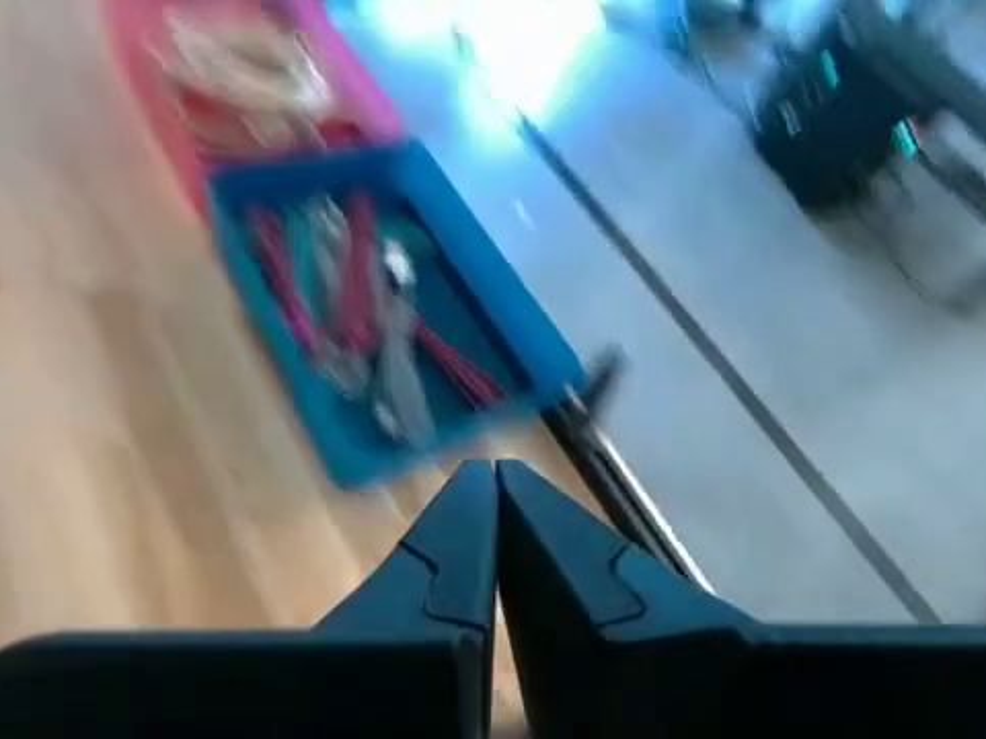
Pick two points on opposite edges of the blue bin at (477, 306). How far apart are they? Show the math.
Real size ~ 18.5 cm
Edge pixels: (267, 348), (487, 237)
Apparent size = sqrt((487 - 267)**2 + (348 - 237)**2) = 246 px
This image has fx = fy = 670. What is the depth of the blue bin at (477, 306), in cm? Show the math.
Depth = focal length * real size / apparent size = 670 * 18.5 / 246 = 50.4 cm
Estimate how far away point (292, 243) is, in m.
0.502
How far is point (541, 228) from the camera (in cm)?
202.7
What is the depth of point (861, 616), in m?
1.588
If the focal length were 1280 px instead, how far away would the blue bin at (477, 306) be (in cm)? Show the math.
Depth = focal length * real size / apparent size = 1280 * 18.5 / 246 = 96.3 cm
